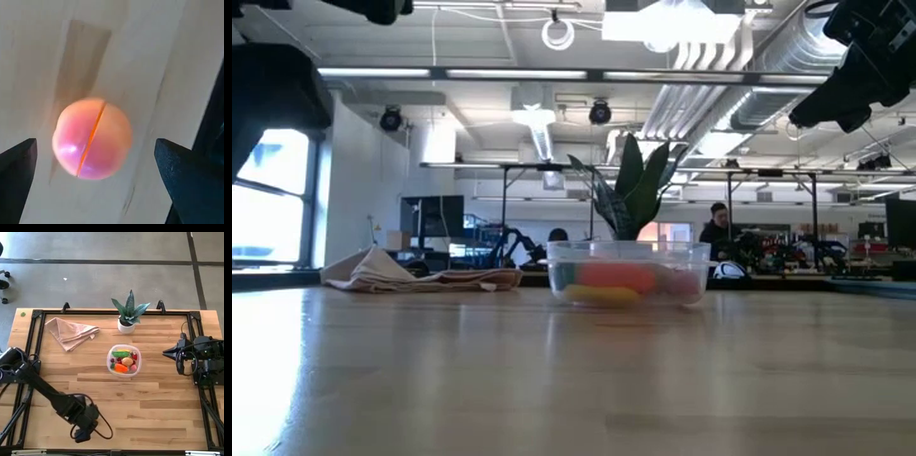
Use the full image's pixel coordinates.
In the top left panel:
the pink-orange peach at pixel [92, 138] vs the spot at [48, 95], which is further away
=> The spot at [48, 95]
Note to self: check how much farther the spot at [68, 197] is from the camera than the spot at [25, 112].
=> 0.027 m
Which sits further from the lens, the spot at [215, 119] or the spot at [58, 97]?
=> The spot at [215, 119]
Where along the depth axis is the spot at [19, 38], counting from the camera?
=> 0.128 m
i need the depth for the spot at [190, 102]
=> 0.183 m
